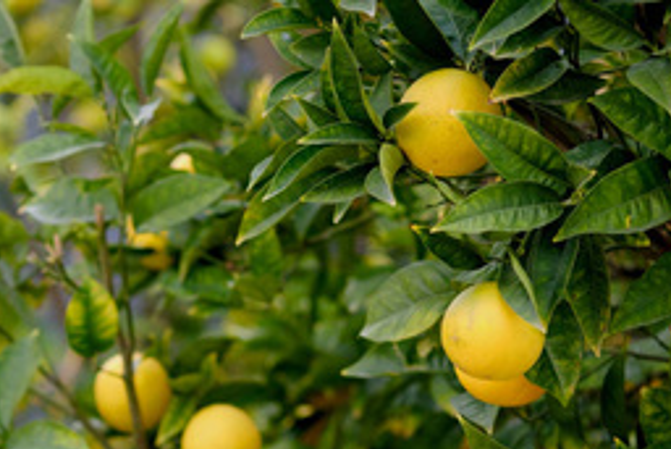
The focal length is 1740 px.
How far is pixel (541, 269) from where the picture was taken?
Options: 111 cm | 235 cm | 341 cm | 161 cm
111 cm
Which is closest to the camera between pixel (158, 397) and pixel (439, 287)?
Options: pixel (158, 397) | pixel (439, 287)
pixel (439, 287)
Say whether the green leaf at pixel (625, 203) is located less than 60 cm from the camera that shot this.
Options: Yes | No
No
What's the depth of pixel (504, 287) in this frame?
Options: 707 cm | 380 cm | 110 cm | 205 cm
110 cm
need distance pixel (158, 397) to the green leaf at pixel (625, 203)
Options: 202 cm | 29 cm | 56 cm | 106 cm
56 cm
